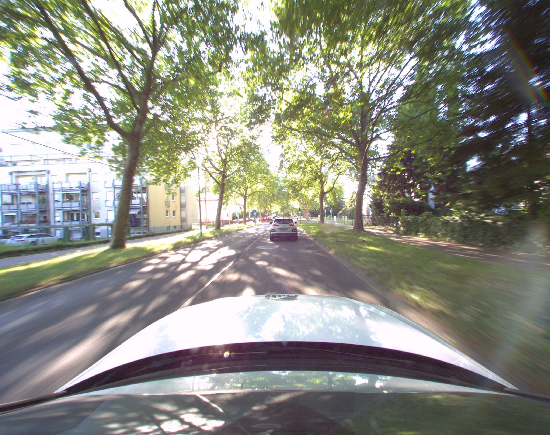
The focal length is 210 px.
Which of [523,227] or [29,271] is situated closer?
[29,271]

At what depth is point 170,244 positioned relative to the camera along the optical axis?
37.9ft

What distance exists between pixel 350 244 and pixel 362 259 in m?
3.26

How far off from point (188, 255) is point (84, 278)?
11.6ft

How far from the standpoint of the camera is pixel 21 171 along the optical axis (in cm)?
3016

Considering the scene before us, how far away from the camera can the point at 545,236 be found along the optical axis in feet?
28.5

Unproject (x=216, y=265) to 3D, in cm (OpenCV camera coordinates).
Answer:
(-204, 159, 677)

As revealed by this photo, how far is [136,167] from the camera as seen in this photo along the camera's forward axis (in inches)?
392

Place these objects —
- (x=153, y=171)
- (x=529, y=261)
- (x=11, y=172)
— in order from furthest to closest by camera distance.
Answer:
1. (x=11, y=172)
2. (x=153, y=171)
3. (x=529, y=261)

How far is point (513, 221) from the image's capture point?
32.8 feet

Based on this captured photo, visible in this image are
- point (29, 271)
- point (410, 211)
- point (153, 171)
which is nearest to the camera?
point (29, 271)

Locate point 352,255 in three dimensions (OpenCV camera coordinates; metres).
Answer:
(2.54, 1.34, 7.08)

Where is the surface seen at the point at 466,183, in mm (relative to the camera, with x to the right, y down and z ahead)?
(10261, -1787, 11248)

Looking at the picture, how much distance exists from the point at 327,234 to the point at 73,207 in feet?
115

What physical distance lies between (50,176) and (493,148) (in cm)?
4828

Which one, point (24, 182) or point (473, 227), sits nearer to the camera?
point (473, 227)

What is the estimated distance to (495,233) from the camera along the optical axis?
10.7 m

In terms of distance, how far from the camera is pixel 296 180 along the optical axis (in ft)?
126

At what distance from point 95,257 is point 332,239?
11.0 m

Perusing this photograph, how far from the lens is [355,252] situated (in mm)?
7822

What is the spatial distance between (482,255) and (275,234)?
988 cm

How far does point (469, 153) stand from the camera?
9.01 meters

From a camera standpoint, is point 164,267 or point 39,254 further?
point 39,254
